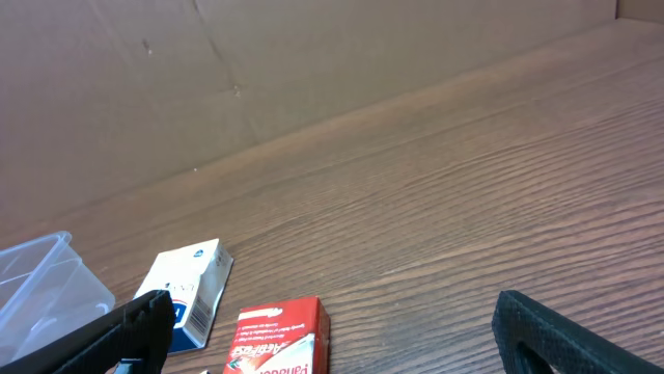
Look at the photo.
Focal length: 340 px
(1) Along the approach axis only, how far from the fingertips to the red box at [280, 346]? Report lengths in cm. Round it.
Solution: Still 10 cm.
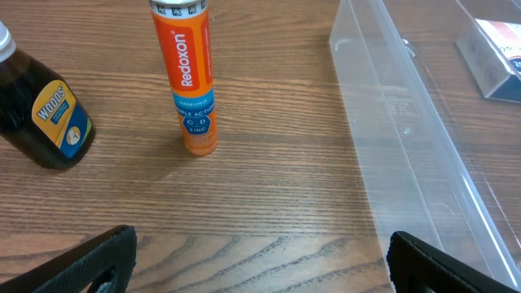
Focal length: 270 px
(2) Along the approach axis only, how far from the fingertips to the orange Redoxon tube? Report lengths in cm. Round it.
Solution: Still 6 cm.
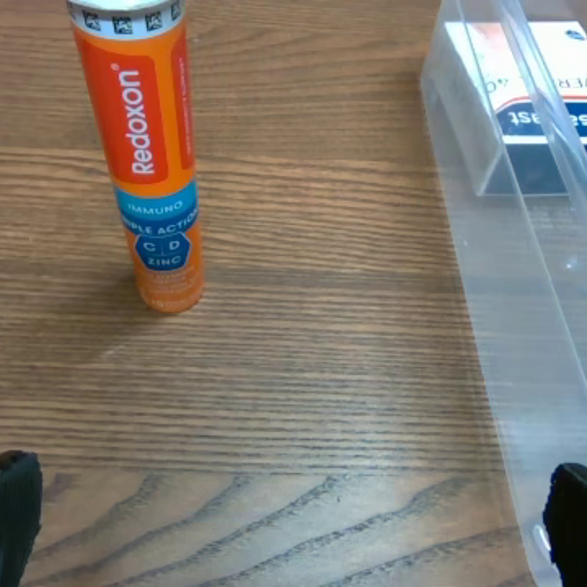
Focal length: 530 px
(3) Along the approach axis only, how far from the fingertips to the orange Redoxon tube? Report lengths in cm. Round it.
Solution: Still 6 cm.
